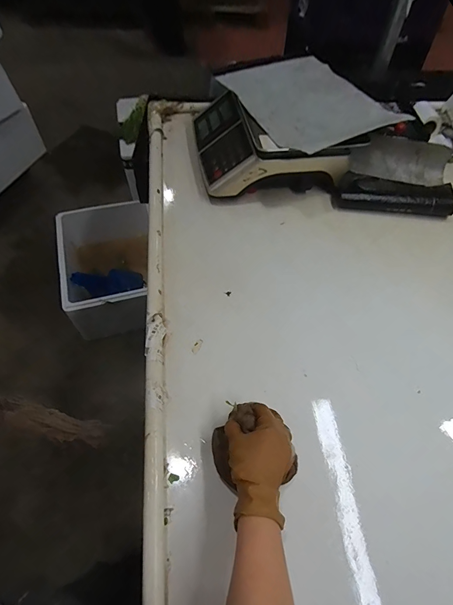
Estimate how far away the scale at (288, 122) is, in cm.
76.2
